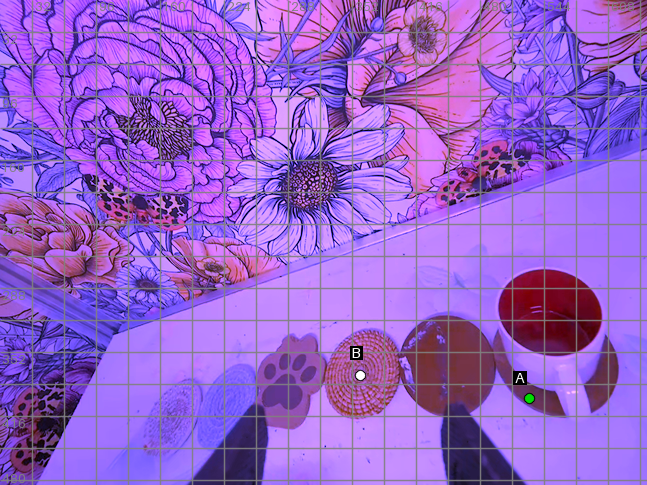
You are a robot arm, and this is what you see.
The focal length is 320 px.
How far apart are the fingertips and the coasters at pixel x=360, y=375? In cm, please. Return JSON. {"value_cm": 34.3}
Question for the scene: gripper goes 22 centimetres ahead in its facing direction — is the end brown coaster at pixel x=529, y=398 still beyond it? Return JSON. {"value": false}
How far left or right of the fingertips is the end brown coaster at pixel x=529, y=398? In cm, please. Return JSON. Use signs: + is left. {"left_cm": -17.8}
